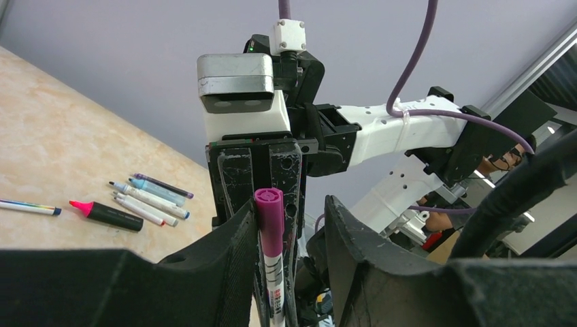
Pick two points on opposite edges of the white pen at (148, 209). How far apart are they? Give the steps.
True span ≈ 11.1 cm
Edges: (114, 192), (177, 224)
Apparent span = √((177 - 114)² + (224 - 192)²) = 71 px
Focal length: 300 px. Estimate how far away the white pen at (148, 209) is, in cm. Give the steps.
Distance = focal length · true span / apparent span = 300 · 11.1 / 71 = 46.9 cm
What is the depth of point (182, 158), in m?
0.68
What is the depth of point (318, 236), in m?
0.54
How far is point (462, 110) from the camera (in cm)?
39.8
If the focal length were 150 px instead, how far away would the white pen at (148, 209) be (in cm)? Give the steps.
Distance = focal length · true span / apparent span = 150 · 11.1 / 71 = 23.5 cm
